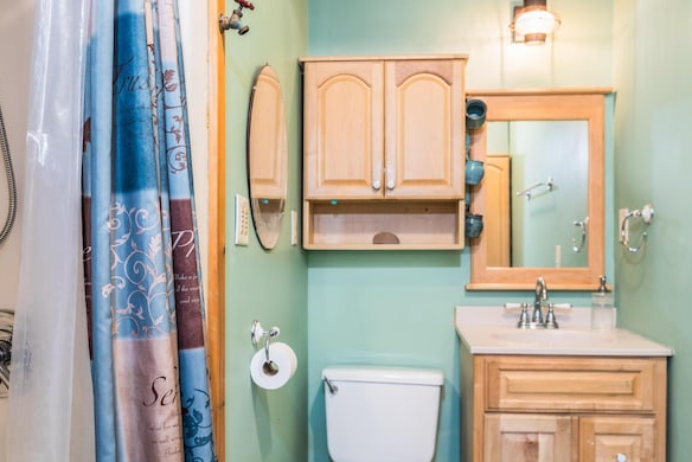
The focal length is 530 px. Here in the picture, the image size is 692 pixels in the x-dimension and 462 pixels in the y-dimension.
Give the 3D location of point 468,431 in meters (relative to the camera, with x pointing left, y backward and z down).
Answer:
(-0.46, -1.99, 0.75)

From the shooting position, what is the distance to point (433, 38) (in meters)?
2.40

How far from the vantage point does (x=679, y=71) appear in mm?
1689

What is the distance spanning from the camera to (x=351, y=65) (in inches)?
87.3

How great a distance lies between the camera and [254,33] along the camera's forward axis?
5.01 ft

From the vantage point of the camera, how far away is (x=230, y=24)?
4.01 ft

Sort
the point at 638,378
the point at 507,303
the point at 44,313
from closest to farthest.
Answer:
the point at 44,313 → the point at 638,378 → the point at 507,303

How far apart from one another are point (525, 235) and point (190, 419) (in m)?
1.74

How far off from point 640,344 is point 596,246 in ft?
1.84

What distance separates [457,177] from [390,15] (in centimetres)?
84

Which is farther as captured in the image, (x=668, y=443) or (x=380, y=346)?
(x=380, y=346)

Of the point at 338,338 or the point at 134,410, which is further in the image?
the point at 338,338

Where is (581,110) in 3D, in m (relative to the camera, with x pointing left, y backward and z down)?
(-1.02, -2.32, -0.52)

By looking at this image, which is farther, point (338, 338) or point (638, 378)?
point (338, 338)

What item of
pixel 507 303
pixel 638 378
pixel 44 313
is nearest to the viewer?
pixel 44 313

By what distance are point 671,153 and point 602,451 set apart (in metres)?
1.01

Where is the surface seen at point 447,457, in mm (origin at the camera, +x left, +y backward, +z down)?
(-451, -2372, 1011)

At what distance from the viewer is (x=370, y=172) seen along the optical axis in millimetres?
2206

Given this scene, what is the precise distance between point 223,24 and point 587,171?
5.68ft

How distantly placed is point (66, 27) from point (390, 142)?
150 centimetres

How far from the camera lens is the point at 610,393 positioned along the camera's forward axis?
5.84 feet

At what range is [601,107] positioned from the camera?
7.57ft

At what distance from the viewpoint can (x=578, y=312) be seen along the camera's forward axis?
2.32 m
